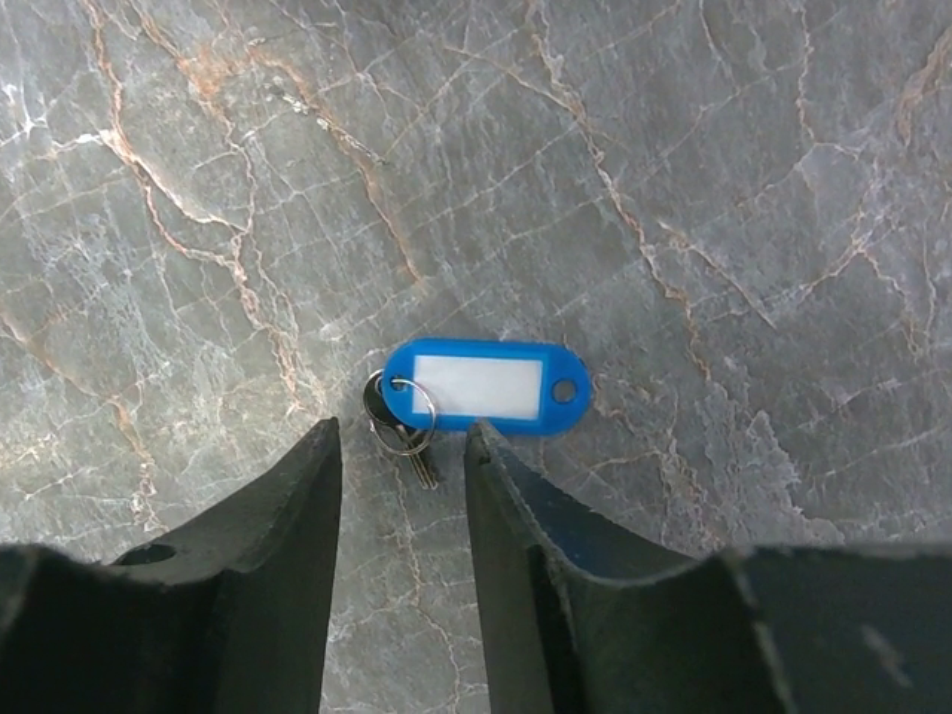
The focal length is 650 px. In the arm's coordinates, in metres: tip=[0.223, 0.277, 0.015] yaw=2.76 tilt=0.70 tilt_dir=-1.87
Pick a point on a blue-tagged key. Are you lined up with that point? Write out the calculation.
Blue-tagged key: at (481, 387)
Going straight down, the gripper lands at: (403, 426)
Gap right in the picture ≈ 0.017 m
Gap up in the picture ≈ 0.010 m
Picture right, in the arm's axes = (cos(yaw), sin(yaw)) = (cos(2.76), sin(2.76)) = (-0.928, 0.372)
Picture up, in the arm's axes = (-sin(yaw), cos(yaw)) = (-0.372, -0.928)
Move = gap right * picture right + gap up * picture up = 0.017 * (-0.928, 0.372) + 0.010 * (-0.372, -0.928) = (-0.019, -0.003) m
New position = tip + move = (0.223, 0.277) + (-0.019, -0.003) = (0.204, 0.274) m
Distance to move = sqrt((-0.019)^2 + (-0.003)^2) = 0.019 m
Lined up (within 0.02 m)? 0.019 < 0.02, so yes
